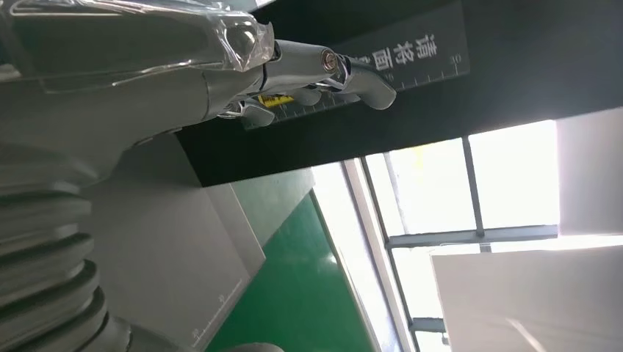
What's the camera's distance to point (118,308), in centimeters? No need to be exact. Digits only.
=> 24
